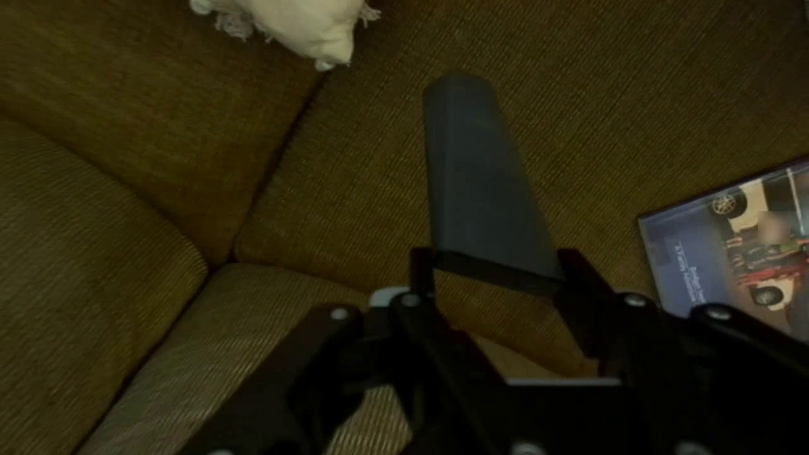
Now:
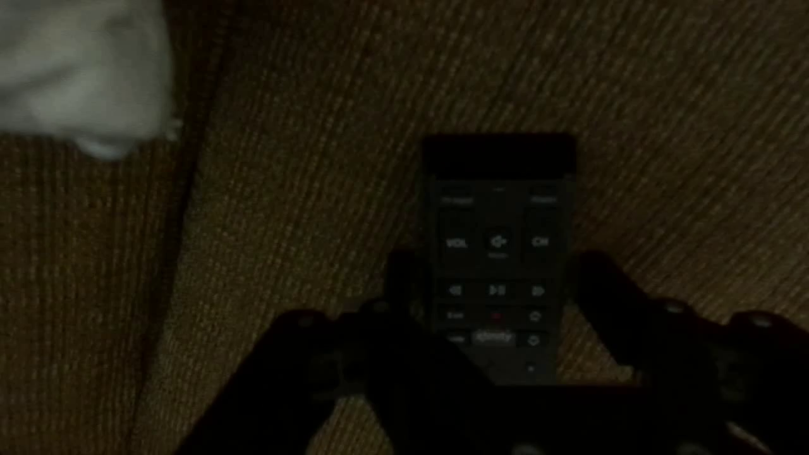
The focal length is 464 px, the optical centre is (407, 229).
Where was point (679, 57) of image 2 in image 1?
[506, 80]
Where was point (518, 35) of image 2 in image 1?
[454, 63]
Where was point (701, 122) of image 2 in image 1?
[514, 104]
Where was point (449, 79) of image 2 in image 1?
[429, 75]
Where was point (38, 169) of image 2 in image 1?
[264, 82]
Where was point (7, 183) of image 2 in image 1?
[250, 85]
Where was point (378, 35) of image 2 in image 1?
[406, 55]
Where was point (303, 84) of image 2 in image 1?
[374, 68]
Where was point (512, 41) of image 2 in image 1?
[452, 65]
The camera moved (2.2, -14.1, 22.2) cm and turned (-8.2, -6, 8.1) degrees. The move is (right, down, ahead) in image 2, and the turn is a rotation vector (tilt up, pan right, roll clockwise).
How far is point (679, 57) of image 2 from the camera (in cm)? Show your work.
Same point in image 1: (506, 80)
Lens distortion: small
Without the rotation = (506, 80) rotated by (8.2, 6, -8.1) degrees = (537, -20)
Disparity in x = 537 - 679 = -142 px
Pixels from centre = 537 - 407 = 130 px
Depth = (focal length × move right - pixels from centre × move ahead) / disparity = (464 × 2.2 - 130 × 22.2) / (-142) = (1020.8 - 2886) / (-142) = -1865.2 / (-142) = 13.1 cm
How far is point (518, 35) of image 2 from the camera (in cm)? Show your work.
Same point in image 1: (454, 63)
Lens distortion: small
Without the rotation = (454, 63) rotated by (8.2, 6, -8.1) degrees = (478, -29)
Disparity in y = -29 - 35 = -64 px
Pixels from centre = -29 - 229 = -258 px
Depth = (focal length × move down - pixels from centre × move ahead) / disparity = (464 × (-14.1) - (-258) × 22.2) / (-64) = (-6542.4 - (-5727.6)) / (-64) = -814.8 / (-64) = 12.7 cm
